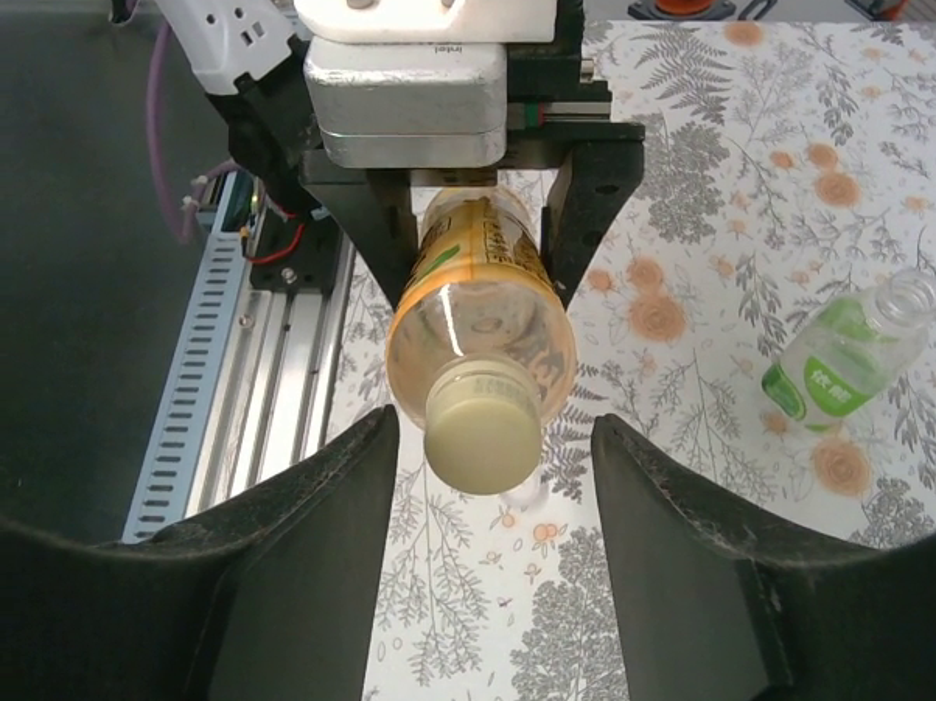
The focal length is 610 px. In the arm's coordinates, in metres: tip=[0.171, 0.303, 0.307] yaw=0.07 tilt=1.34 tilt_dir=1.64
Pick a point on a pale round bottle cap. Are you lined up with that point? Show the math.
Pale round bottle cap: at (484, 431)
Going straight down, the gripper lands at: (493, 425)
Gap right in the image ~ -0.002 m
Gap up in the image ~ -0.002 m
Image right, in the arm's axes = (cos(yaw), sin(yaw)) = (cos(0.07), sin(0.07)) = (0.998, 0.070)
Image up, in the arm's axes = (-sin(yaw), cos(yaw)) = (-0.070, 0.998)
Move = gap right * image right + gap up * image up = -0.002 * (0.998, 0.070) + (-0.002) * (-0.070, 0.998) = (-0.002, -0.002) m
Target = tip + move = (0.171, 0.303) + (-0.002, -0.002) = (0.169, 0.301) m
Distance to move = sqrt((-0.002)**2 + (-0.002)**2) = 0.003 m
Lined up (within 0.02 m)? 0.003 < 0.02, so yes
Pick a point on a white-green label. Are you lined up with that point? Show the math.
White-green label: at (829, 384)
Going straight down, the gripper lands at: (493, 425)
Gap right in the image ~ 0.206 m
Gap up in the image ~ 0.103 m
Image right, in the arm's axes = (cos(yaw), sin(yaw)) = (cos(0.07), sin(0.07)) = (0.998, 0.070)
Image up, in the arm's axes = (-sin(yaw), cos(yaw)) = (-0.070, 0.998)
Move = gap right * image right + gap up * image up = 0.206 * (0.998, 0.070) + 0.103 * (-0.070, 0.998) = (0.198, 0.117) m
Target = tip + move = (0.171, 0.303) + (0.198, 0.117) = (0.369, 0.420) m
Distance to move = sqrt(0.198**2 + 0.117**2) = 0.230 m
Lined up (within 0.02 m)? 0.230 >= 0.02, so no
